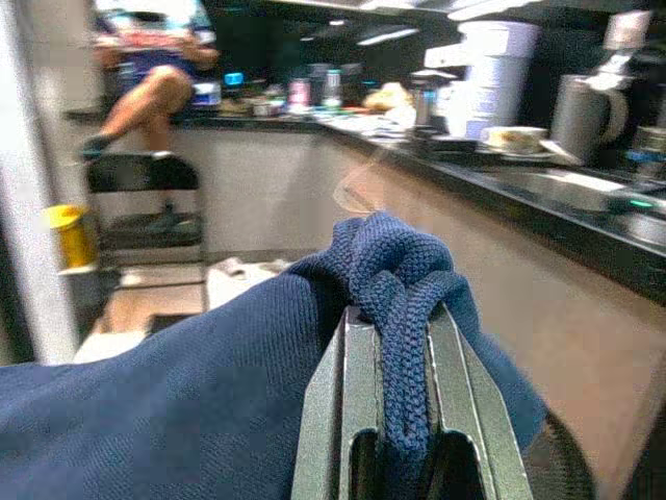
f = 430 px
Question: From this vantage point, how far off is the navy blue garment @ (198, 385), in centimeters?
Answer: 10.2

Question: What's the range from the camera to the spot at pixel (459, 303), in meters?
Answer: 0.096

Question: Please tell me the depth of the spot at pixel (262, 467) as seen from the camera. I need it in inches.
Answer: 3.5

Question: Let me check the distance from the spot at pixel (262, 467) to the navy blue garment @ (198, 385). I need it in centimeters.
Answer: 2.5

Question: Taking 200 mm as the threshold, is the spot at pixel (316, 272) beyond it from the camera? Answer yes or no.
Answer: no

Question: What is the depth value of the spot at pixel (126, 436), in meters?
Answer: 0.105

